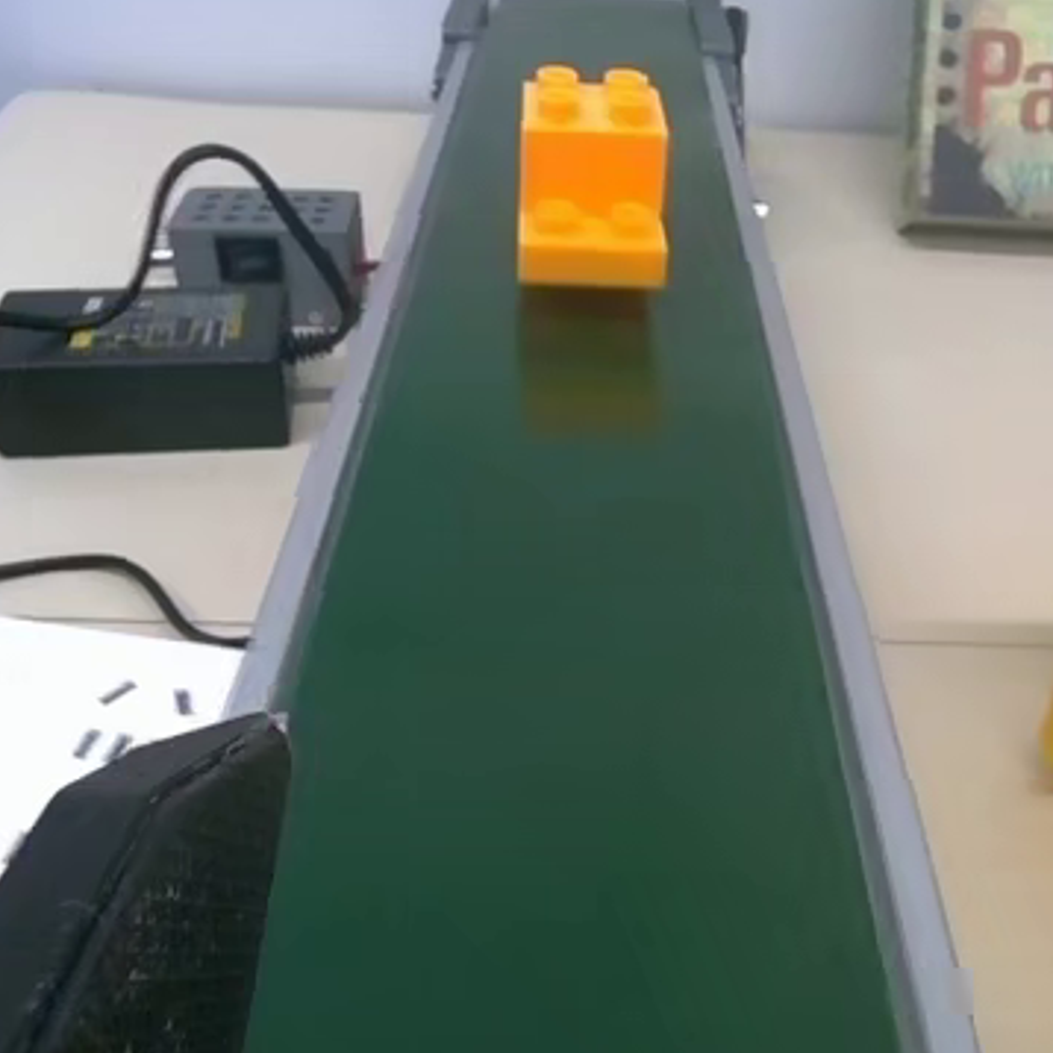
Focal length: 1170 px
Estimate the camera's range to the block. 27.4cm
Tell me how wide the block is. 3.4cm
